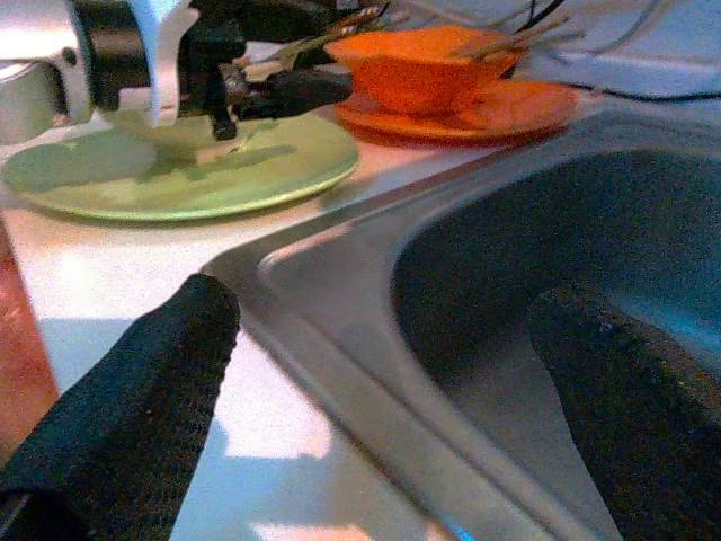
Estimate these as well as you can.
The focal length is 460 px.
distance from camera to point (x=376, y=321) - 0.188 m
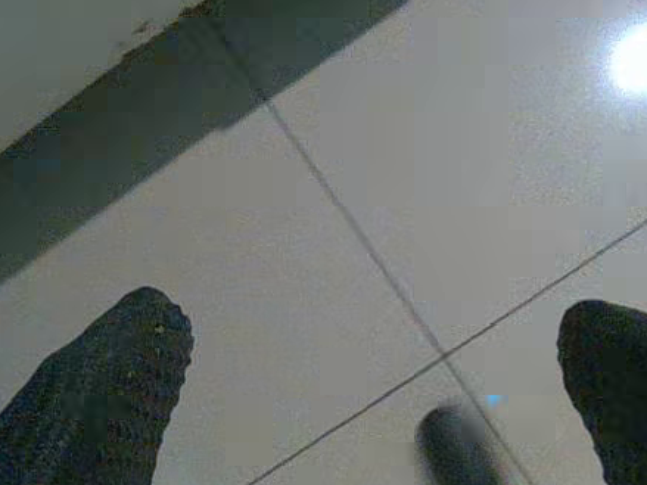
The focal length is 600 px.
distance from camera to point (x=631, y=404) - 0.080 m
